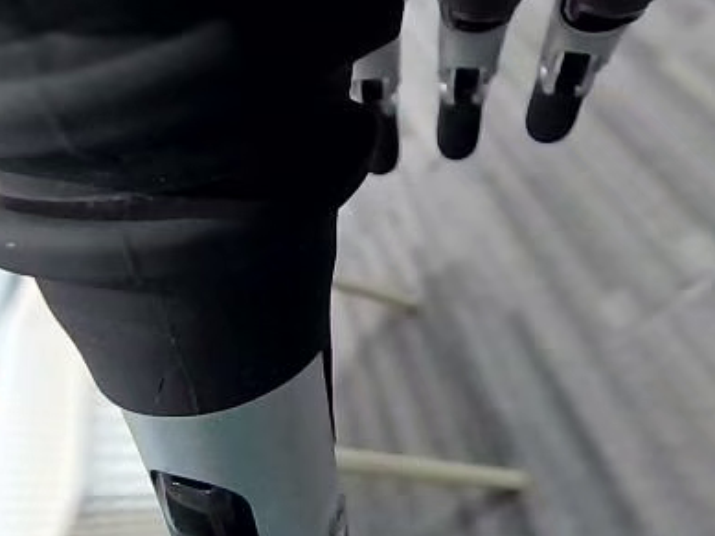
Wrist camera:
what is distance between the spot at column 708, row 346 and the spot at column 658, row 85
Answer in cm. Leave out the unit. 36
Tell me if the spot at column 708, row 346 is beyond 100 centimeters from the camera. Yes or no? no
How far into the scene is the spot at column 658, row 85, counting from the camera? Answer in cm. Leave out the unit. 72
How far is the spot at column 647, row 123 from me, looking through this camera? Answer in cm. Leave out the unit. 72
What distance separates the spot at column 19, row 151 from the camera? Answer in cm. Leave out the unit. 5
How far away does the spot at column 616, row 182 sit from the point where this was shot? Answer in cm. Leave out the unit. 75
What's the depth of the spot at column 475, row 423 in this frame? Answer in cm. Leave out the unit. 88
Depth of the spot at column 155, row 410 from the viewer? Answer in cm. Leave out the unit. 7
